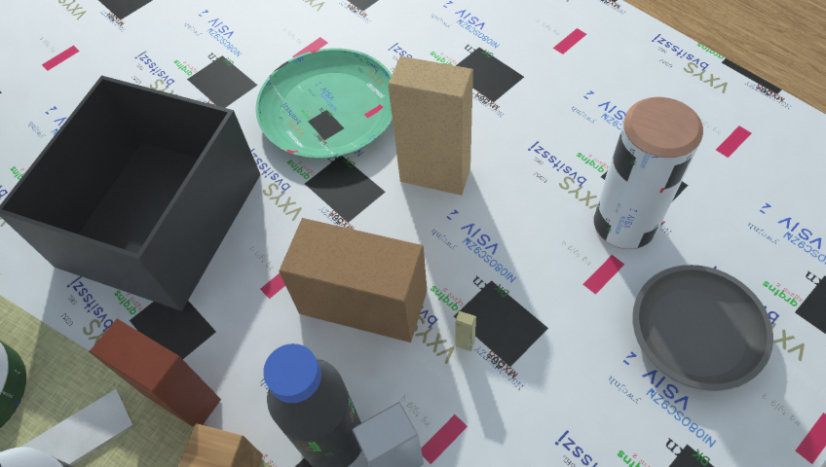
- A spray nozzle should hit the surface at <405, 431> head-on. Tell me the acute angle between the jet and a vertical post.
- 0°
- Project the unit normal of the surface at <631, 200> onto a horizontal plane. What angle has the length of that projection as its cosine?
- 0°
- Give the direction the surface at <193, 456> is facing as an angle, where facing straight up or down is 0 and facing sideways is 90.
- 0°
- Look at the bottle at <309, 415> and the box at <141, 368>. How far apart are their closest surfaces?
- 0.068 m
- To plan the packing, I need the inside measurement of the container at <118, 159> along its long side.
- 0.138 m
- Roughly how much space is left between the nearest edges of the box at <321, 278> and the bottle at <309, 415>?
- 0.063 m
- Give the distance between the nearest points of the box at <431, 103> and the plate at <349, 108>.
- 0.028 m
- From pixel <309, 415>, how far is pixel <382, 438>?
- 0.053 m
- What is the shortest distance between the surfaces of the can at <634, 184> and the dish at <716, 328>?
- 0.030 m
